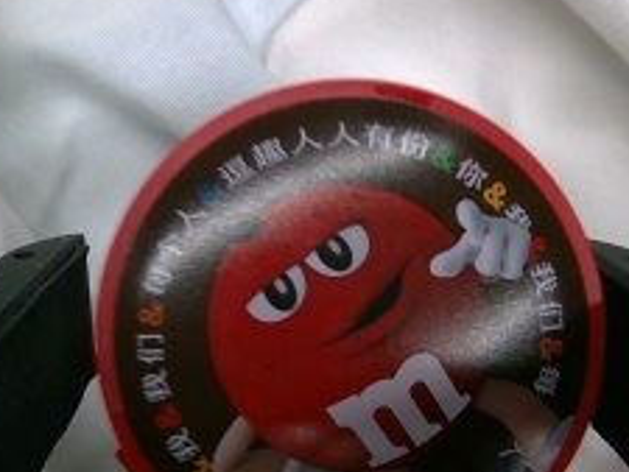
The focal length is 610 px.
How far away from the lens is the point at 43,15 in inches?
5.62

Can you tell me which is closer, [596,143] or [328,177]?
[328,177]

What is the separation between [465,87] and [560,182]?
3.2 centimetres

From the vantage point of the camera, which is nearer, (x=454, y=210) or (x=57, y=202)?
(x=454, y=210)

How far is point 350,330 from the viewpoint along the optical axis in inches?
2.69

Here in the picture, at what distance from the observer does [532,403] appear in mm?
70

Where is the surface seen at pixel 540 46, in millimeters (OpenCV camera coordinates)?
(54, -45, 150)

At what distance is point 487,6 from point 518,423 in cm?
11.2

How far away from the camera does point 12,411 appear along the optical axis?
7.0 cm

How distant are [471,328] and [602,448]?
0.307 ft

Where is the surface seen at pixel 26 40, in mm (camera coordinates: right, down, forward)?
(-68, -46, 142)

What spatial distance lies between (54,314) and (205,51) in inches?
3.34

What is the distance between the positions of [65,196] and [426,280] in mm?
109

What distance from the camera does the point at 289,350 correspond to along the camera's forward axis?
68 mm

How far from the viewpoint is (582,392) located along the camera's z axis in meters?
0.071

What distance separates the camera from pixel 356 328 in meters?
0.068

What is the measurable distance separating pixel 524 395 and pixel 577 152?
9.6 cm

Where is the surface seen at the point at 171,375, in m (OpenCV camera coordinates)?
(-0.016, 0.016, 0.067)

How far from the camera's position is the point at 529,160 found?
73 millimetres

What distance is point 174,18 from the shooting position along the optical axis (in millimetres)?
146

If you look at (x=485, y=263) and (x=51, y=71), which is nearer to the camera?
(x=485, y=263)
